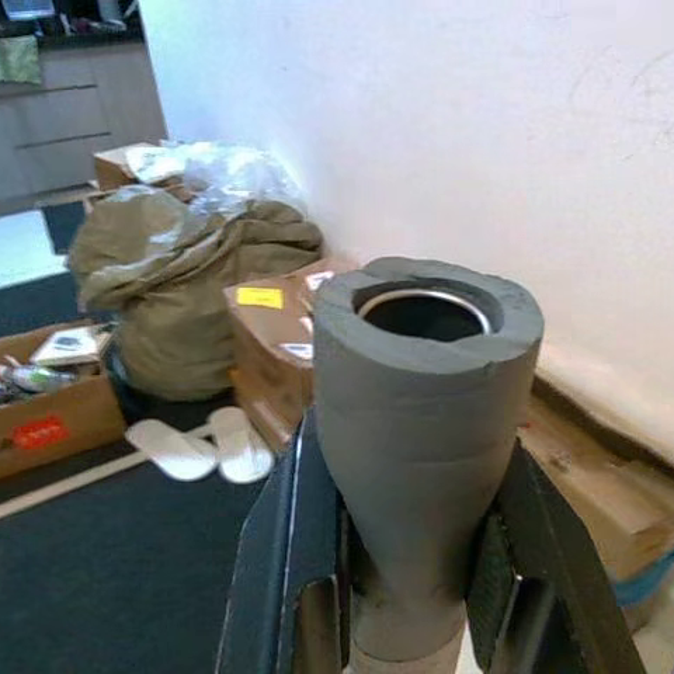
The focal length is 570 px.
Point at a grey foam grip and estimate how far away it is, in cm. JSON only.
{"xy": [420, 413], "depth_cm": 6.1}
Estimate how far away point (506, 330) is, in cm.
6.6
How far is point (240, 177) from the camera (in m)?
1.361
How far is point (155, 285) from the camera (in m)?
1.196
